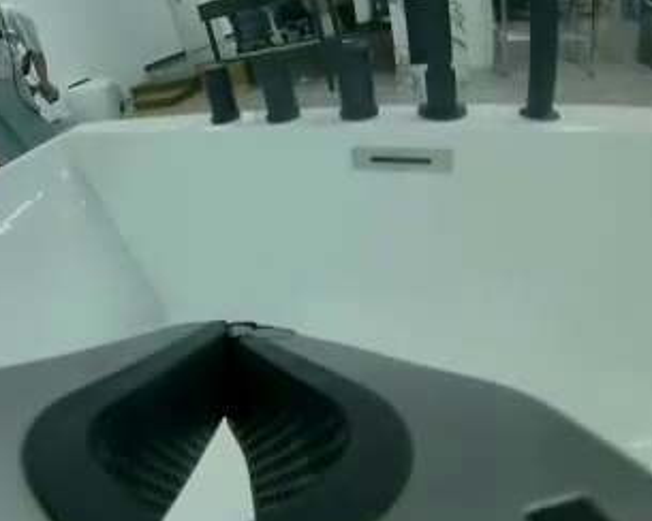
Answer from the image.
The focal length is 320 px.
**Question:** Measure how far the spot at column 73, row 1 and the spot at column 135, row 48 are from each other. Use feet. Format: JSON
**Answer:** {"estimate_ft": 3.3}

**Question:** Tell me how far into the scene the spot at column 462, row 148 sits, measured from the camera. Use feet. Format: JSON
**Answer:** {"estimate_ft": 1.1}

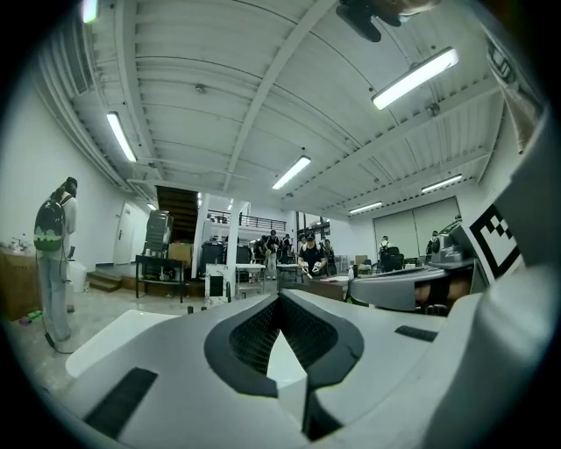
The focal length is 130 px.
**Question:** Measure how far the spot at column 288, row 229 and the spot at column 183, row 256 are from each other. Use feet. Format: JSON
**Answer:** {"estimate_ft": 11.5}

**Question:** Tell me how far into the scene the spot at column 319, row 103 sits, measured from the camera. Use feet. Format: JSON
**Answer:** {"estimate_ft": 4.2}

